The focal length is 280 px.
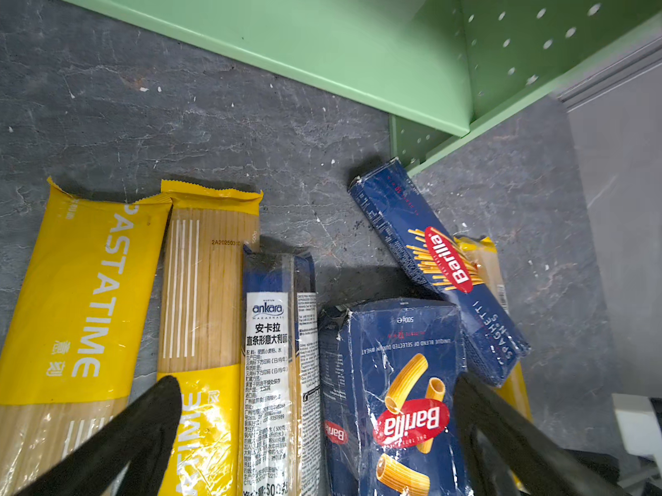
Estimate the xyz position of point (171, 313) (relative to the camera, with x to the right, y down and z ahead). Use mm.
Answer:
(-134, 51, 227)

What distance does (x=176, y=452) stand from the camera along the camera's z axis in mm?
212

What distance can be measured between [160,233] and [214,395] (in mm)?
136

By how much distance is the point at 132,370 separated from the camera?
0.699 feet

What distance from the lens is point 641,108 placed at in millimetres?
604

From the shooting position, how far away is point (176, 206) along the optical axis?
243mm

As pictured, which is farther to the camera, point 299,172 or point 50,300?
point 299,172

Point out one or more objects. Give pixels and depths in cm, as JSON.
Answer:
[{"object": "Barilla spaghetti box", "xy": [437, 265], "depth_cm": 32.6}, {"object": "Ankara pack", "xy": [269, 344], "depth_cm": 24.0}]

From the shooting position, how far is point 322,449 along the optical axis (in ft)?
0.903

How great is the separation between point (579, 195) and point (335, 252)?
24.22 inches

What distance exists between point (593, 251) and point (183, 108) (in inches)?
30.84

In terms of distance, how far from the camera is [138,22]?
0.164m

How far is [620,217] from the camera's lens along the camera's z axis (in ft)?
1.988

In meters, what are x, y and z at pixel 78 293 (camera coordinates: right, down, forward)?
(-0.188, 0.032, 0.199)

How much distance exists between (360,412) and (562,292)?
1.594 ft

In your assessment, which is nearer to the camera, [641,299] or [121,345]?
[121,345]

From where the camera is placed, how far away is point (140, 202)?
8.98 inches

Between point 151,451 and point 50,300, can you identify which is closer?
point 151,451
